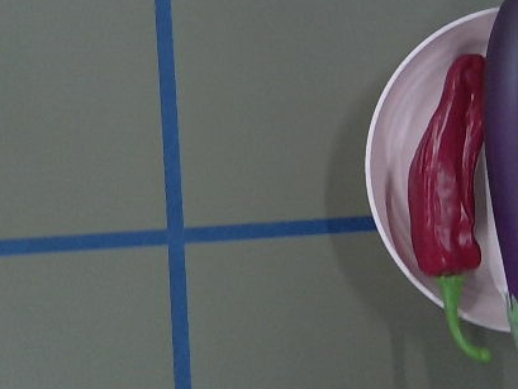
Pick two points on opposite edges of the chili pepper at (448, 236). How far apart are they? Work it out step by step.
Actual size ≈ 14.6 cm
Edge pixels: (445, 80), (450, 330)
Size in pixels = √((450 - 445)² + (330 - 80)²) = 250 px
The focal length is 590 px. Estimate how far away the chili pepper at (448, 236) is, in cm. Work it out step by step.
Distance from the camera = focal length · actual size / size in pixels = 590 · 14.6 / 250 = 34.5 cm
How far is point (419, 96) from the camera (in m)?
0.369
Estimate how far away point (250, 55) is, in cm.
37.4
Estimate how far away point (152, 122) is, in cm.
36.8
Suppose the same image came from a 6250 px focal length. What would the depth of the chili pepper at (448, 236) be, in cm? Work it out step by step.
Distance from the camera = focal length · actual size / size in pixels = 6250 · 14.6 / 250 = 365.0 cm
